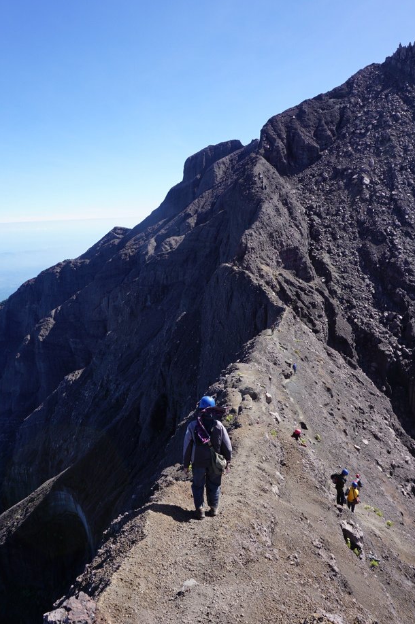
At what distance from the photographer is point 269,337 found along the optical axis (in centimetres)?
2049

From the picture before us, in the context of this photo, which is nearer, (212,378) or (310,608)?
(310,608)

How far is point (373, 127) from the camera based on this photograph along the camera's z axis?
45954 millimetres

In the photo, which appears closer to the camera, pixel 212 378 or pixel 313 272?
pixel 212 378

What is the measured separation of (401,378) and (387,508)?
16149 millimetres

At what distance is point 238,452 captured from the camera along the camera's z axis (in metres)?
10.7

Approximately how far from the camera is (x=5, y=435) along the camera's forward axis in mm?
64507

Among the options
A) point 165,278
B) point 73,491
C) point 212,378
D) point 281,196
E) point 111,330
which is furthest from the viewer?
point 111,330

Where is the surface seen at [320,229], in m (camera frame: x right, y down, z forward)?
(9.90, -7.28, 37.66)

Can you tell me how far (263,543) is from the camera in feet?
25.6

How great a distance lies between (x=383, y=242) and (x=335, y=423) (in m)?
23.6

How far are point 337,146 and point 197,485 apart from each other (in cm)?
4554

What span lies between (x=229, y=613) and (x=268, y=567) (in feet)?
4.67

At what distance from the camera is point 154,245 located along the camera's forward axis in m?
61.8

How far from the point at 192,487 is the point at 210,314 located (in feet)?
72.5

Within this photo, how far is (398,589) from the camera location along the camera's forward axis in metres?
10.2

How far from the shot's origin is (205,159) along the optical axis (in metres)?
77.8

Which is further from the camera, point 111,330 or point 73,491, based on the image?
point 111,330

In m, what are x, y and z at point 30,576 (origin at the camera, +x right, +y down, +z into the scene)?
(-12.43, 18.53, 30.36)

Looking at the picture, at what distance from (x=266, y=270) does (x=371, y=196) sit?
17512 millimetres

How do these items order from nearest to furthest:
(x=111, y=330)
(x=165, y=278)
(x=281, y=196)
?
(x=281, y=196) < (x=165, y=278) < (x=111, y=330)

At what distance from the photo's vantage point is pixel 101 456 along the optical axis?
100 ft

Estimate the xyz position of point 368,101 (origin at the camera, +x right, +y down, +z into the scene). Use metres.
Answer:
(18.49, -24.20, 48.97)
